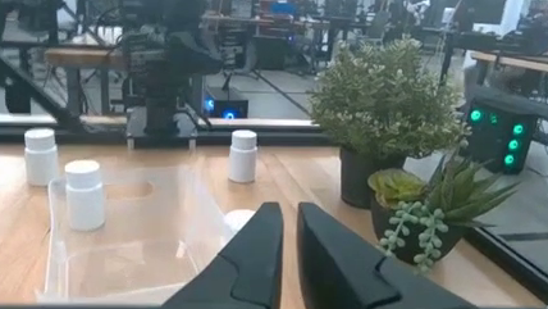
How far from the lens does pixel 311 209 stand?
0.098 metres

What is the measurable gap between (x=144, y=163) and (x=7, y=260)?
0.292 m

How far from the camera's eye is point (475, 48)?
3634mm

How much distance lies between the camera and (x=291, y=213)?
53.9cm

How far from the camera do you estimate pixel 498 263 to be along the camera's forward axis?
1.507 feet

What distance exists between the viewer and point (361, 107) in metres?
0.488

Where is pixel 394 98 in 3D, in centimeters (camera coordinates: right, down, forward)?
(13.6, -6.3, 47.8)

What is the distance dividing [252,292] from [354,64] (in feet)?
1.545

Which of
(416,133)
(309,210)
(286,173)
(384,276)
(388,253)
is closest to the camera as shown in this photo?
(384,276)

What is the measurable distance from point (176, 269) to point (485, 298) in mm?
298

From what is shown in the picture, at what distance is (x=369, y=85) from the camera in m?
0.483

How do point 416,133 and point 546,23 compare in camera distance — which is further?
point 546,23

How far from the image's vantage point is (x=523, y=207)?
3.028m

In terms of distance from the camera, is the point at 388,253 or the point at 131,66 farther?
the point at 131,66

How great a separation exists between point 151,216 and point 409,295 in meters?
0.407

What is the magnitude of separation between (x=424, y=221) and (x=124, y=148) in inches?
20.46

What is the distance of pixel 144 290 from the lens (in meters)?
0.365

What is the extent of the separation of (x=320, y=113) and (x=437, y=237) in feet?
0.652

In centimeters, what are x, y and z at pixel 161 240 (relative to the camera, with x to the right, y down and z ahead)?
(-12.2, 9.3, 44.4)

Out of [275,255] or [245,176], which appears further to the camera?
[245,176]

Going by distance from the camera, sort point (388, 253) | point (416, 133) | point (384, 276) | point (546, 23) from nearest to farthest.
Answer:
1. point (384, 276)
2. point (388, 253)
3. point (416, 133)
4. point (546, 23)

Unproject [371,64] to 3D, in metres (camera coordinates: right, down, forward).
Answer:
(0.113, -0.104, 0.493)

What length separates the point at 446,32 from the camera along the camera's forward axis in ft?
12.158
